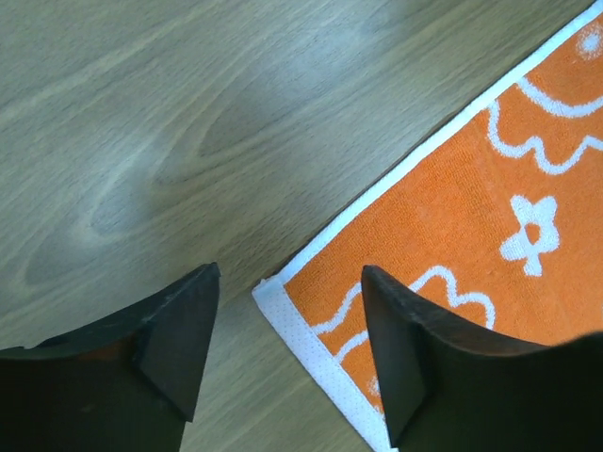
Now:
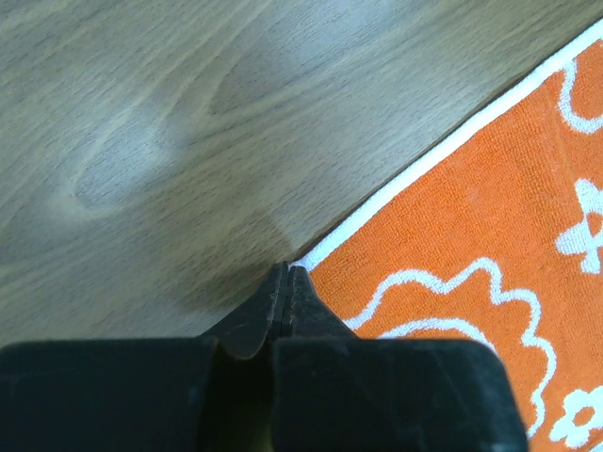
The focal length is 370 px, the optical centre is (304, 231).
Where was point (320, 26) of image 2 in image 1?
[285, 84]
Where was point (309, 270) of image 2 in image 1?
[285, 283]
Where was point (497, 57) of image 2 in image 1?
[433, 101]
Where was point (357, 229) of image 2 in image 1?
[326, 245]
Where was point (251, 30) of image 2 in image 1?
[230, 90]
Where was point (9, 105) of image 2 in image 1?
[41, 156]
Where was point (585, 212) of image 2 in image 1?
[522, 223]
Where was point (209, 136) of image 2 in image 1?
[199, 173]
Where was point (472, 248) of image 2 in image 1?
[426, 257]
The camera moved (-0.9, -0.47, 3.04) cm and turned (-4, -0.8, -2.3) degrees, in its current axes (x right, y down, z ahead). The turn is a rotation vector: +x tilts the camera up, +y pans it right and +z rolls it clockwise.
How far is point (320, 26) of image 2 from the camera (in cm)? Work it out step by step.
Match in image 1: (285, 84)
Lens distortion: small
Corrected for the turn = (285, 84) rotated by (4, 0.8, 2.3) degrees = (296, 53)
Parallax in y = 53 - 26 = 27 px
Pixels from centre = 53 - 231 = -178 px
Depth = (focal length * move down - pixels from centre * move ahead) / parallax = (370 * (-0.47) - (-178) * 3.04) / 27 = (-173.9 - (-541.12)) / 27 = 367.22 / 27 = 13.6 cm
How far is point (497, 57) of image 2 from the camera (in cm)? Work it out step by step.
Match in image 1: (433, 101)
Lens distortion: small
Corrected for the turn = (433, 101) rotated by (4, 0.8, 2.3) degrees = (448, 76)
Parallax in x = 448 - 497 = -49 px
Pixels from centre = 448 - 304 = 144 px
Depth = (focal length * move right - pixels from centre * move ahead) / parallax = (370 * (-0.9) - 144 * 3.04) / (-49) = (-333 - 437.76) / (-49) = -770.76 / (-49) = 15.7 cm
